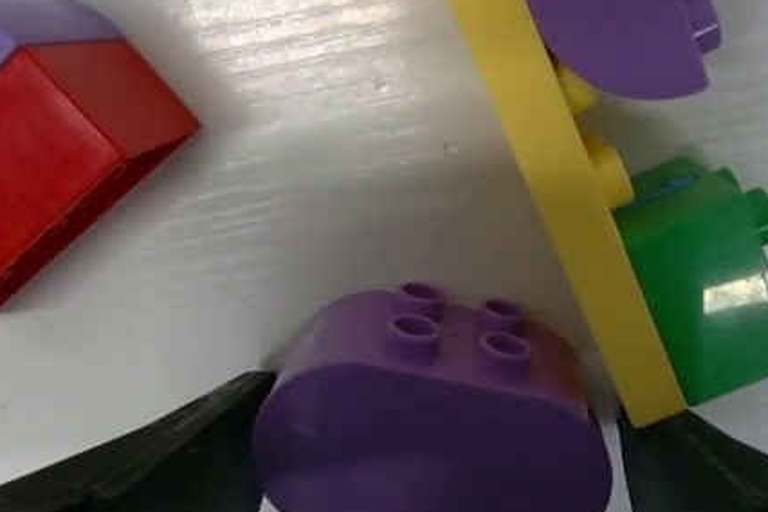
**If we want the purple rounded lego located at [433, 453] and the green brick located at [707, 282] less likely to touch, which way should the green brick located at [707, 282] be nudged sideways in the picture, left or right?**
right

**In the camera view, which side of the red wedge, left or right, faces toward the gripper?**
right

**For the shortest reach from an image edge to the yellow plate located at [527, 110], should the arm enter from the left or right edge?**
right

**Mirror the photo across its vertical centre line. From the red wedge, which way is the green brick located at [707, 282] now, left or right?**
left

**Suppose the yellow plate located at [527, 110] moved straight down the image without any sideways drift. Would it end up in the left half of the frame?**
no

